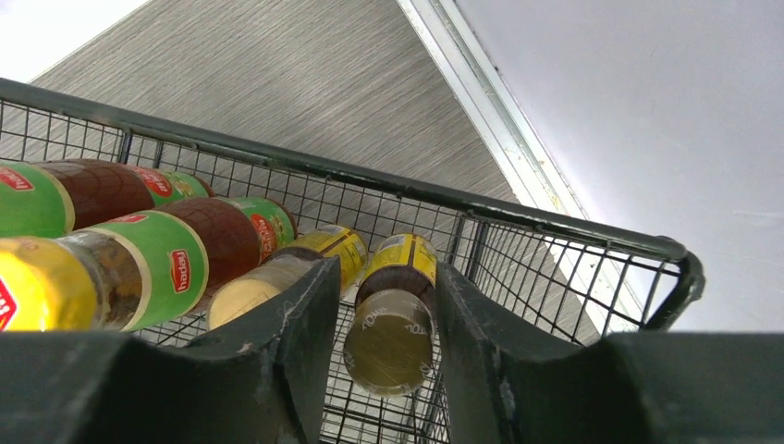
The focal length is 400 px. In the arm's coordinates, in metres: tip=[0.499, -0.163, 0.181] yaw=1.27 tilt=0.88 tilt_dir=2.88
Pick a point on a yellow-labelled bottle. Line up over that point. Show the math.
Yellow-labelled bottle: pixel (393, 324)
Spot straight below the gripper: (385, 268)
Gap right in the image ~ 0.005 m
Gap up in the image ~ -0.012 m
Image right, in the arm's axes = (cos(yaw), sin(yaw)) = (cos(1.27), sin(1.27)) = (0.296, 0.955)
Image up, in the arm's axes = (-sin(yaw), cos(yaw)) = (-0.955, 0.296)
Move = gap right * image right + gap up * image up = 0.005 * (0.296, 0.955) + (-0.012) * (-0.955, 0.296) = (0.013, 0.001) m
Goal = tip + move = (0.499, -0.163) + (0.013, 0.001) = (0.512, -0.162) m
Length of the move = sqrt(0.013**2 + 0.001**2) = 0.013 m
Lined up before the move (within 0.02 m)? 0.013 < 0.02, so yes
